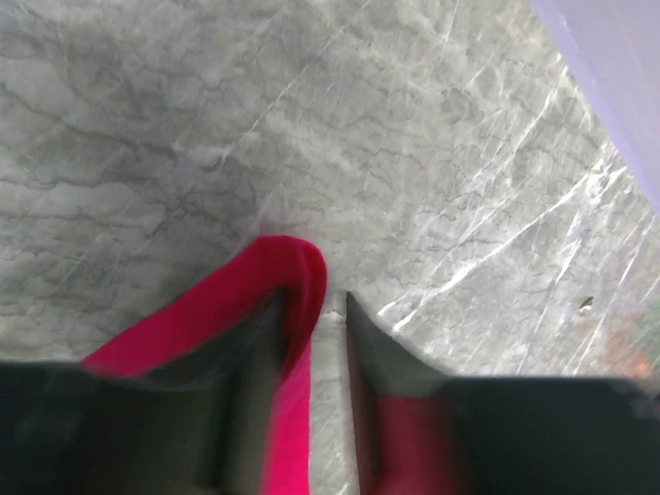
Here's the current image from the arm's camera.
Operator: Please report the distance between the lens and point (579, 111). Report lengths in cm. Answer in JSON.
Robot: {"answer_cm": 21.5}
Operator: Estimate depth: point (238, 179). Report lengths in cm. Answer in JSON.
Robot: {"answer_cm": 13.0}
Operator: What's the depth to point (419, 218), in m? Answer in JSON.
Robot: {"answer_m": 0.179}
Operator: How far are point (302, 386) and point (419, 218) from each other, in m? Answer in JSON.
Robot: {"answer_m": 0.088}
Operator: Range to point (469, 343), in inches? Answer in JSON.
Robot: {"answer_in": 9.2}
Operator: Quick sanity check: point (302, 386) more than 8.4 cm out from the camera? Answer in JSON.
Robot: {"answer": true}
